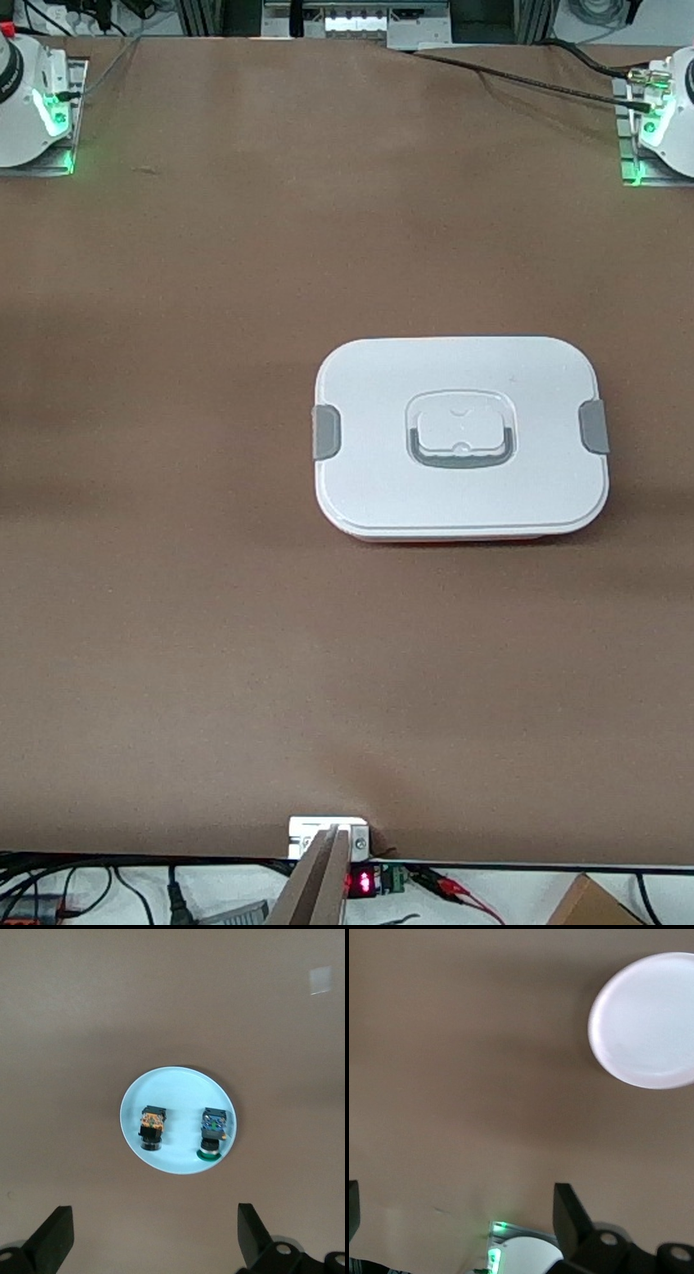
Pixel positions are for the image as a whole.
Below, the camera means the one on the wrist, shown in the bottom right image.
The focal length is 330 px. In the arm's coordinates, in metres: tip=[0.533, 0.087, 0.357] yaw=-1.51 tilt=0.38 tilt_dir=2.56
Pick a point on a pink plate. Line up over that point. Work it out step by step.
Pink plate: at (669, 1020)
Going straight down, the gripper lands at: (528, 1012)
Error right in the picture ≈ 0.189 m
Error up in the picture ≈ 0.000 m
Picture right, in the arm's axes = (cos(yaw), sin(yaw)) = (cos(-1.51), sin(-1.51)) = (0.061, -0.998)
Picture up, in the arm's axes = (-sin(yaw), cos(yaw)) = (0.998, 0.061)
Move = error right × picture right + error up × picture up = 0.189 × (0.061, -0.998) + 0.000 × (0.998, 0.061) = (0.012, -0.189) m
Target = tip + move = (0.533, 0.087) + (0.012, -0.189) = (0.545, -0.102) m
Distance to move = √(0.012² + (-0.189)²) = 0.189 m
Lined up before moving (within 0.02 m)? 0.189 ≥ 0.02, so no
